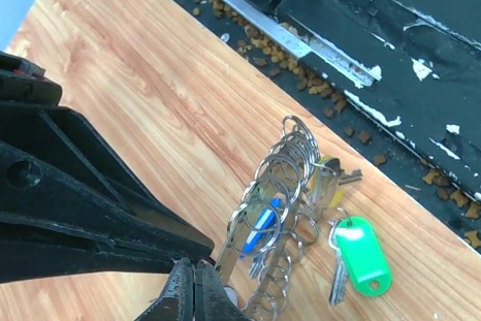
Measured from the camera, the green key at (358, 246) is 0.249 metres away.
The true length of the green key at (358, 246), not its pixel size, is 0.047 metres.
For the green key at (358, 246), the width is 0.020 metres.
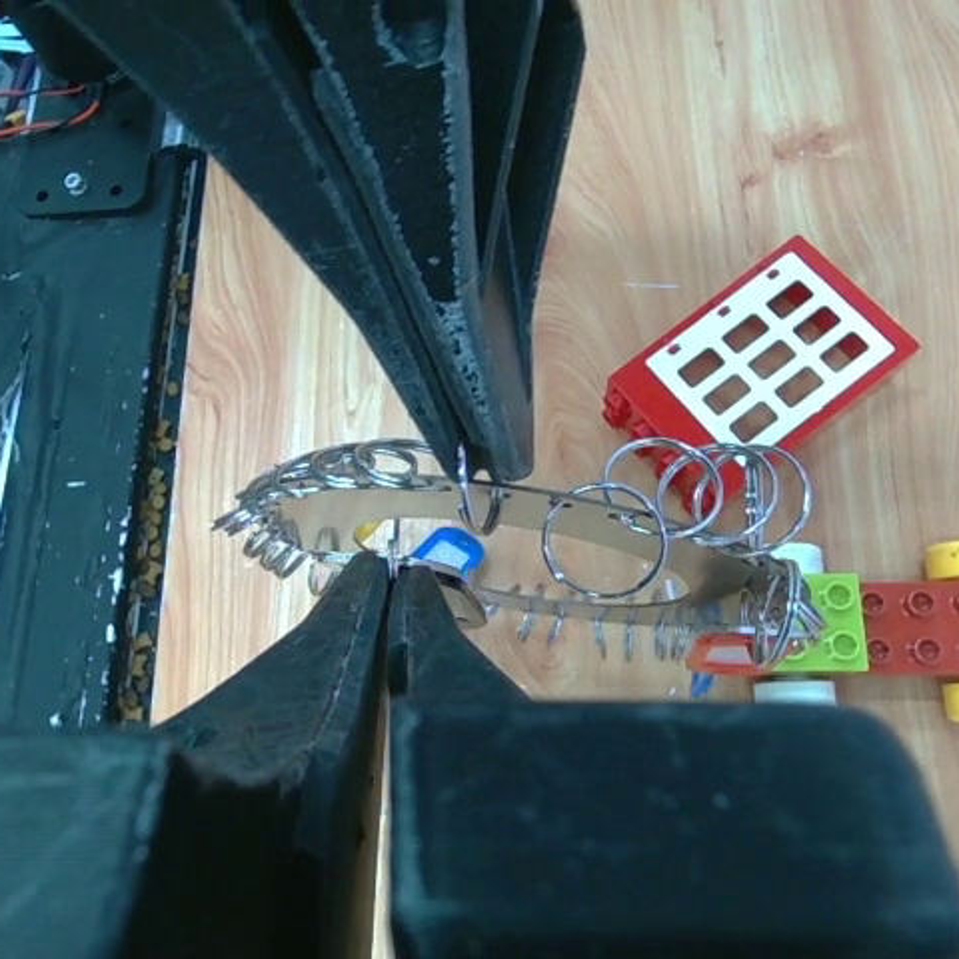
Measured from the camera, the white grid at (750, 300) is 0.327 metres away.
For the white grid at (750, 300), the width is 0.072 metres.
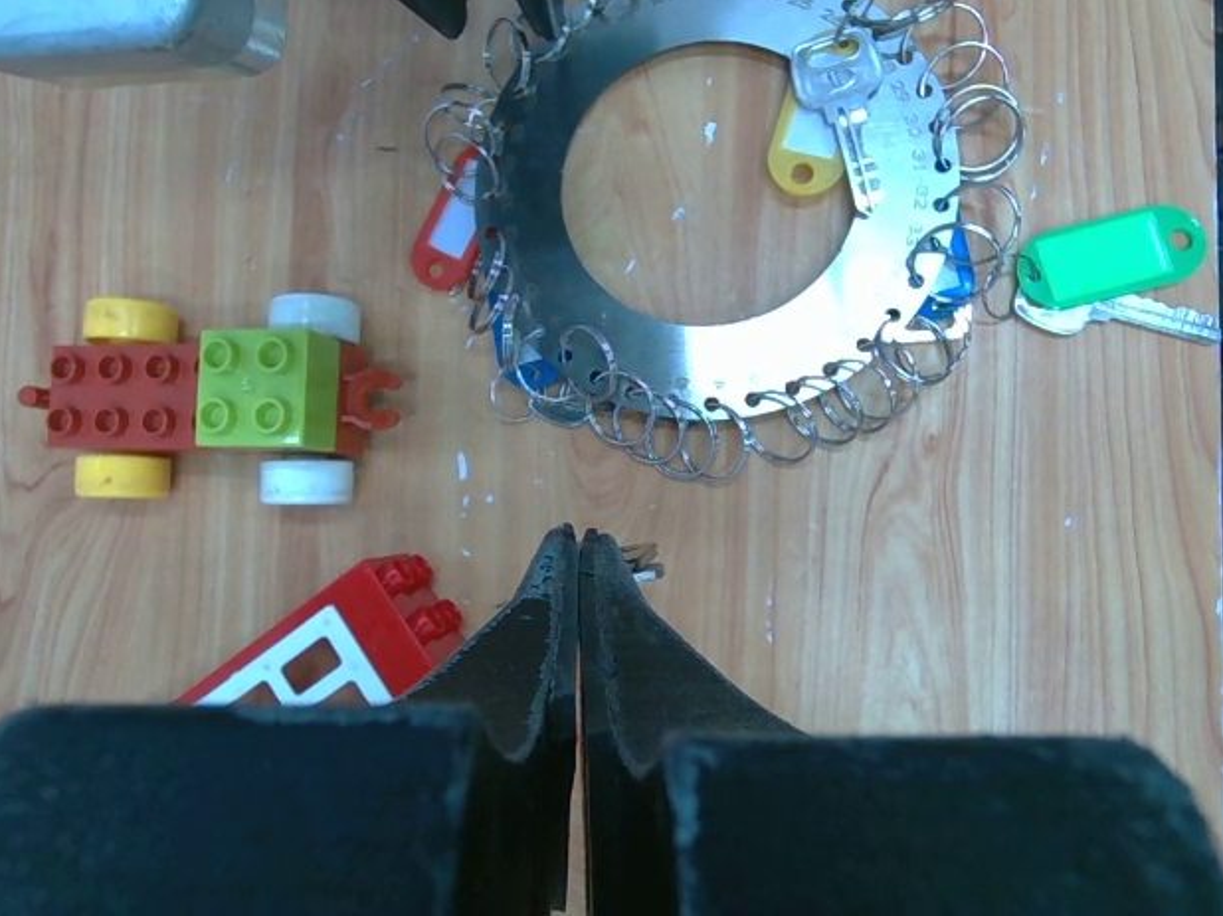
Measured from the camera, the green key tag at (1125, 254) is 0.228 metres away.
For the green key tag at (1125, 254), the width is 0.021 metres.
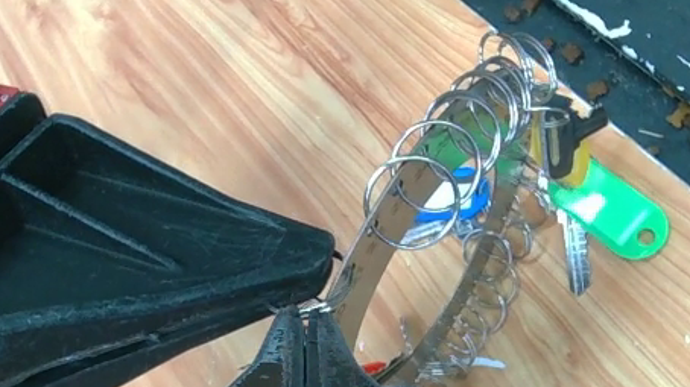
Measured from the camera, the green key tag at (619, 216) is 0.231 metres away.
